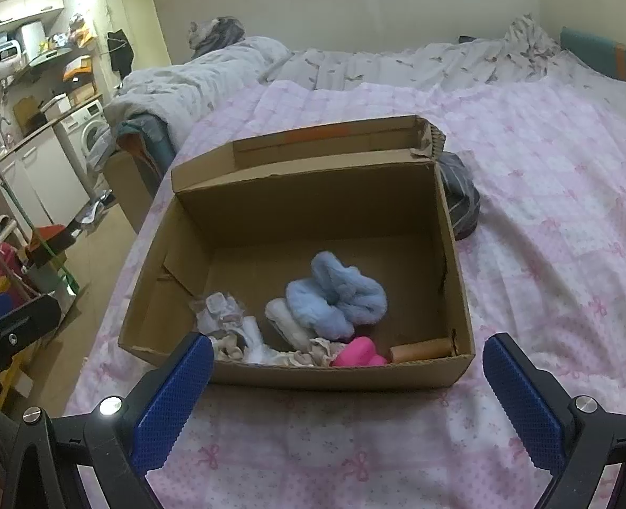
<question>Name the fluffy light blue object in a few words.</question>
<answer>a fuzzy scrunchie</answer>
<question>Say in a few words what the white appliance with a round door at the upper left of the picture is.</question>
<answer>a washing machine</answer>
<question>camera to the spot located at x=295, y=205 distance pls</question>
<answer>around 33.6 cm</answer>
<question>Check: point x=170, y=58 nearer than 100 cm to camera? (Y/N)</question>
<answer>N</answer>
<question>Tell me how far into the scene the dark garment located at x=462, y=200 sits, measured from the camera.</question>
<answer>around 33.1 cm</answer>
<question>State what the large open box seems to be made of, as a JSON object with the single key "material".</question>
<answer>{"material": "cardboard"}</answer>
